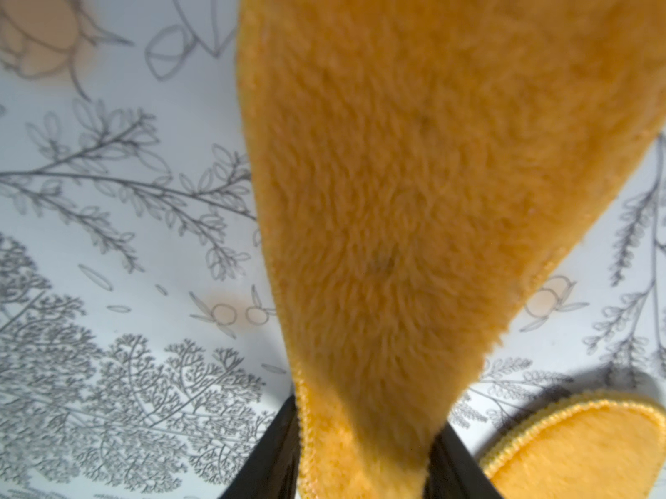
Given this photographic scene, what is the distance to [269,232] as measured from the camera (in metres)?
0.067

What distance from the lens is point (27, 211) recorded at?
73mm

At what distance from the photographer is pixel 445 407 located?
76mm

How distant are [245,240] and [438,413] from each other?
0.221 feet

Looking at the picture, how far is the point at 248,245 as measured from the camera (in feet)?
0.241

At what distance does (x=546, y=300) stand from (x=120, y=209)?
11.4 centimetres

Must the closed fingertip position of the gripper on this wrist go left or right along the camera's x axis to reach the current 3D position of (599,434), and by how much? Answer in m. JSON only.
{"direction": "right", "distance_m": 0.082}

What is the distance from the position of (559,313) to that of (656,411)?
5.0 cm

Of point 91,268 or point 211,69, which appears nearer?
point 211,69

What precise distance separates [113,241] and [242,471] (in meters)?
0.061

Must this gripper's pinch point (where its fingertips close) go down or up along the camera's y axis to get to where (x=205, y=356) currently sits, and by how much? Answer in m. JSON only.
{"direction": "up", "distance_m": 0.019}

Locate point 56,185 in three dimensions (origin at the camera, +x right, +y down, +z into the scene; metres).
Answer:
(-0.063, -0.014, 0.070)

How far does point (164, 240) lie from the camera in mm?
74

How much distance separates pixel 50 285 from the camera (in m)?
0.081

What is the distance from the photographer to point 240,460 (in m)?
0.111

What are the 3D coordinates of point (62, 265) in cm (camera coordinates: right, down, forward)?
(-6.9, 0.4, 7.8)

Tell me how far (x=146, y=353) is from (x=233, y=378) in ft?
0.087

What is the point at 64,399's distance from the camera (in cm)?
10.0

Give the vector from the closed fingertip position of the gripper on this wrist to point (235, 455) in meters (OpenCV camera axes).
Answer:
(-0.044, 0.023, 0.014)

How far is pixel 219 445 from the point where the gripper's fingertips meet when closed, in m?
0.054

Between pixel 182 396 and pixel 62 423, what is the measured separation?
0.150 ft

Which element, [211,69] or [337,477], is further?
[337,477]

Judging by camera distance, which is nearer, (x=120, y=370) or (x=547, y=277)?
(x=547, y=277)

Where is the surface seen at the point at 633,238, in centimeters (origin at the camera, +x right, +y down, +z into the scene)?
(7.8, -0.3, 6.7)

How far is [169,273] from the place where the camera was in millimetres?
78
